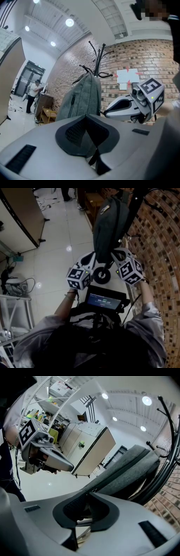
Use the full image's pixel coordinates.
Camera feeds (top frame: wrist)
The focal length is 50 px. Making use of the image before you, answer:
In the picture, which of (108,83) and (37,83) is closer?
(108,83)

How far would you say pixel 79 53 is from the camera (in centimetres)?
154.5

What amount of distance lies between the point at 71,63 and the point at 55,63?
269.7cm

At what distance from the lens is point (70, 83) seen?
1.221 meters

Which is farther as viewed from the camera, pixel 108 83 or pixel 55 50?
pixel 55 50

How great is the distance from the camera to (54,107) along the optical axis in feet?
4.268

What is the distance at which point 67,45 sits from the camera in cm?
283.1

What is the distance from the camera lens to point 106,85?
2.203 feet

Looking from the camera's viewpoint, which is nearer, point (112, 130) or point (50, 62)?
point (112, 130)

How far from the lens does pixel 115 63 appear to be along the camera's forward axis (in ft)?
2.242

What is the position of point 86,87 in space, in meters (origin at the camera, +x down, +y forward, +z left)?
(-0.009, 0.198, 0.012)

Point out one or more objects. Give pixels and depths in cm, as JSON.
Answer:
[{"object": "black coat stand", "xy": [99, 58], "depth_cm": 35.8}]

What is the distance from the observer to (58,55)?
3.320 metres

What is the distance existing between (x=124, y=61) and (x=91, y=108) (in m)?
0.784

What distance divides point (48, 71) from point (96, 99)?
4.254m

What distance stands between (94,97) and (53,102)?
1688 mm

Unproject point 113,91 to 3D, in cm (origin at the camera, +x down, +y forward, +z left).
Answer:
(1.4, 59.2, -27.8)

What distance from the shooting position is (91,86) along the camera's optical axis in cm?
20.3
